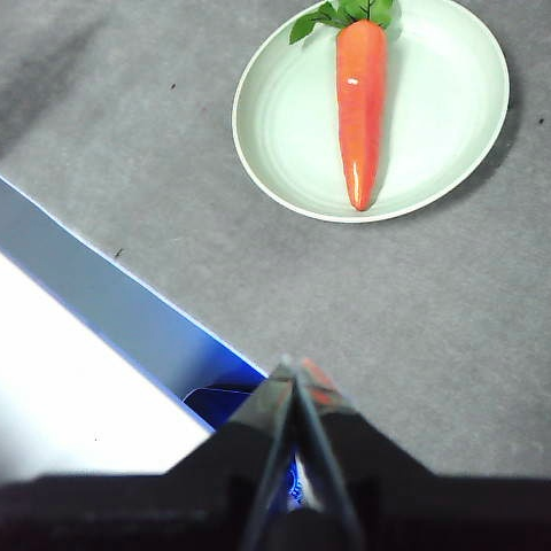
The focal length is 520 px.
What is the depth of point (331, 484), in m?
0.085
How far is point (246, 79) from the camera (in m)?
0.408
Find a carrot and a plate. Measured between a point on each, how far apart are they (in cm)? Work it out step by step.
Carrot: at (362, 108), depth ≈ 36.4 cm
Plate: at (436, 126), depth ≈ 37.8 cm
Gap across the image ≈ 5.7 cm
Depth gap = 37.8 - 36.4 = 1.4 cm
Total distance = √(gap across the image² + depth gap²) = √(5.7² + 1.4²) = 5.9 cm
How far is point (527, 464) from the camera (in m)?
0.299
